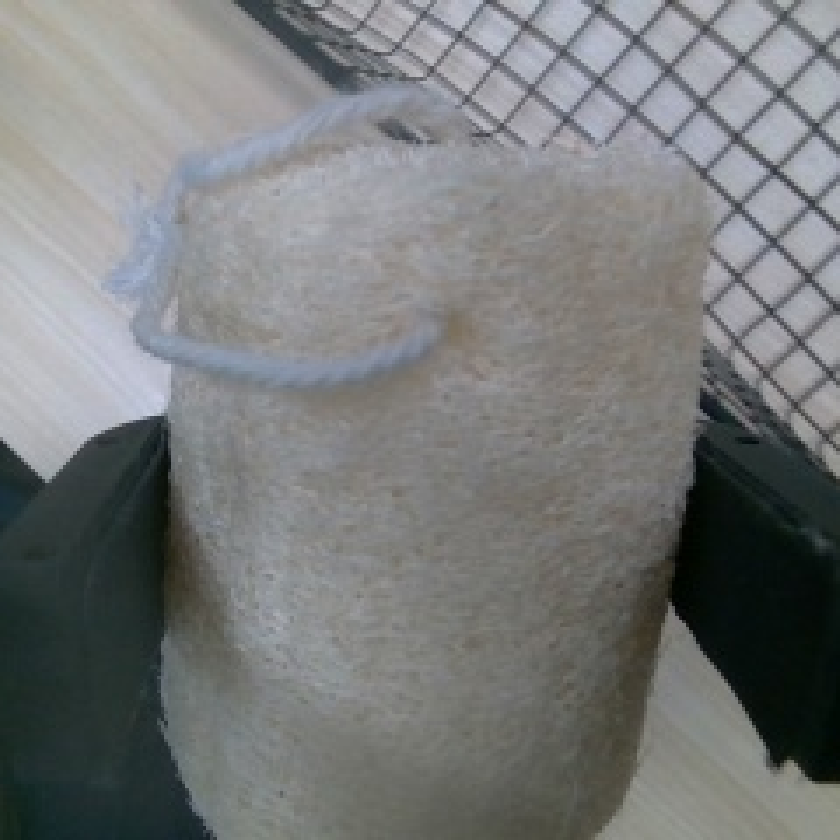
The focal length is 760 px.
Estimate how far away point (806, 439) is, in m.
0.22
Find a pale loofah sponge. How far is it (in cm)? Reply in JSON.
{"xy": [421, 474], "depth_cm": 7.1}
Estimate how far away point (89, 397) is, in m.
0.29
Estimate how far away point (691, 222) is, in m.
0.07
